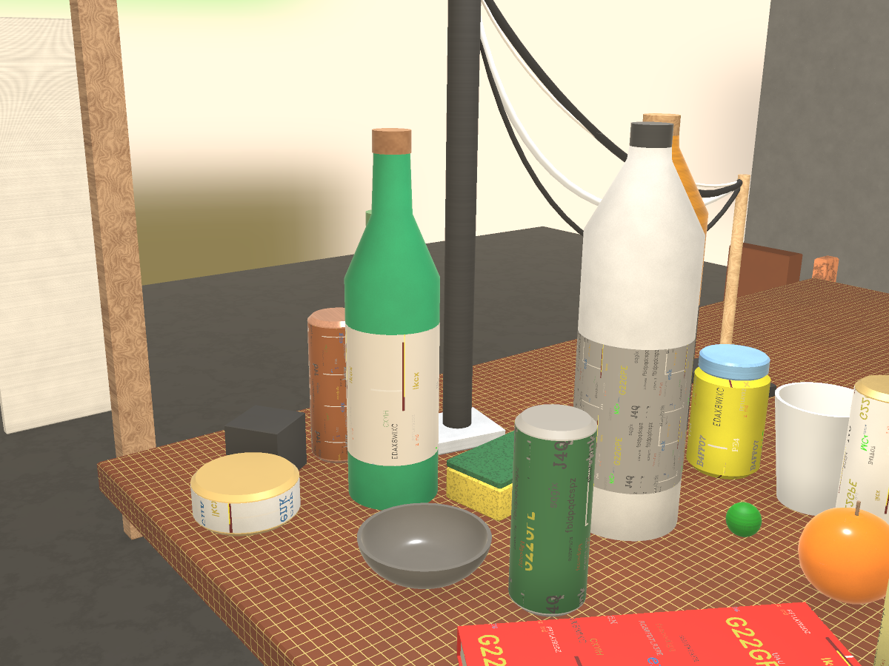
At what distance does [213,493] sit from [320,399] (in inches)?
5.74

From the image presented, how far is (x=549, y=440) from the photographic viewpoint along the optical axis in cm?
56.8

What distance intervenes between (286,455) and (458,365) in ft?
0.586

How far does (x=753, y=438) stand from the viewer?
79.5cm

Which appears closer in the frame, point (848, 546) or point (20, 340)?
point (848, 546)

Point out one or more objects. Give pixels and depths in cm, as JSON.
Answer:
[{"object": "bottle", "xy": [639, 337], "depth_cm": 65.6}]

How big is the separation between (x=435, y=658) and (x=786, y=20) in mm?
3614

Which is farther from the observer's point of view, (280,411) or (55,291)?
(55,291)

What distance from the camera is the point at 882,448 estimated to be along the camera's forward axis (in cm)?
64.5

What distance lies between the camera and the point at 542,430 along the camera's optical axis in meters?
0.572

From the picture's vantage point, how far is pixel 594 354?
2.225 ft

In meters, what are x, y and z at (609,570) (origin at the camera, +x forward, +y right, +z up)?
(0.664, 0.119, -0.173)

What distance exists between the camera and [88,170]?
222.3 centimetres

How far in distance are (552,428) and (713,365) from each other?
0.885 feet

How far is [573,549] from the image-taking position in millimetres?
593

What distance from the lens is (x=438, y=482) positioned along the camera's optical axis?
796 mm

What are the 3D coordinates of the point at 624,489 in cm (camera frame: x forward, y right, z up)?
(69.3, 13.6, -11.8)

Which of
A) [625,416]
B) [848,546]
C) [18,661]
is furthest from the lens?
[18,661]
